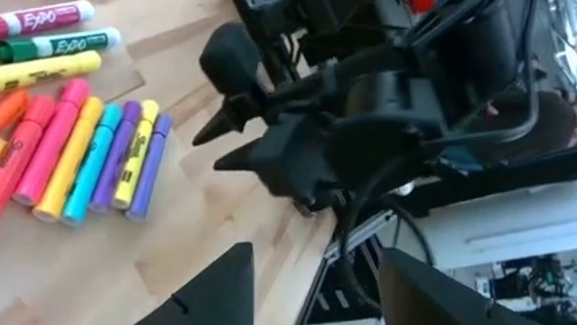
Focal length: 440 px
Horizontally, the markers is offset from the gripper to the left.
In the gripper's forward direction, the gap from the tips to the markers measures 22.3 centimeters.
